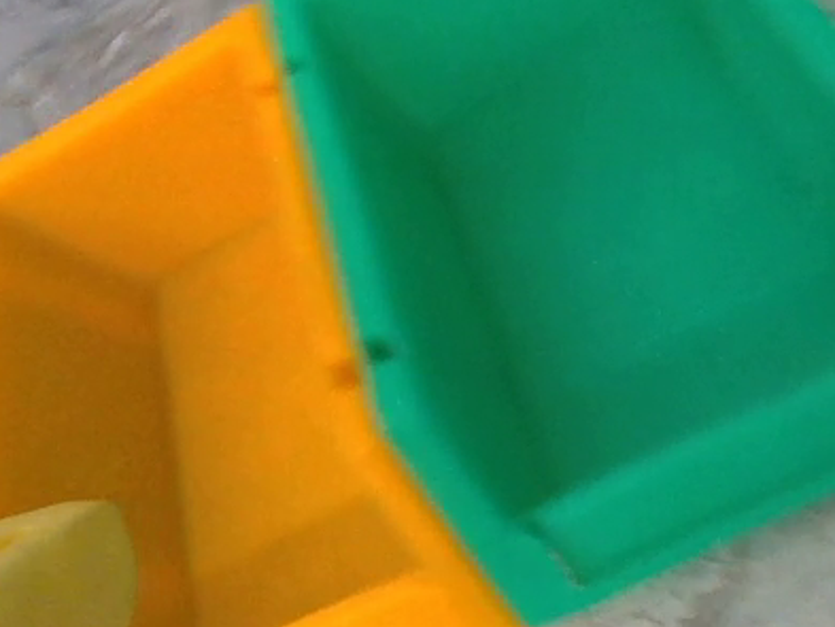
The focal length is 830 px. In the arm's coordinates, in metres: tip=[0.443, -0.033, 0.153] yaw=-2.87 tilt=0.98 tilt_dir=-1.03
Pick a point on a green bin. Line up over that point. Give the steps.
Green bin: pixel (636, 243)
Where the gripper would land: (741, 599)
Error right in the image ≈ -0.017 m
Error up in the image ≈ 0.099 m
Image right, in the arm's axes = (cos(yaw), sin(yaw)) = (cos(-2.87), sin(-2.87)) = (-0.963, -0.268)
Image up, in the arm's axes = (-sin(yaw), cos(yaw)) = (0.268, -0.963)
Move = error right * image right + error up * image up = -0.017 * (-0.963, -0.268) + 0.099 * (0.268, -0.963) = (0.043, -0.091) m
New position = tip + move = (0.443, -0.033) + (0.043, -0.091) = (0.486, -0.124) m
Length of the move = sqrt(0.043^2 + (-0.091)^2) = 0.101 m
Lined up already (within 0.02 m)? 0.101 >= 0.02, so no
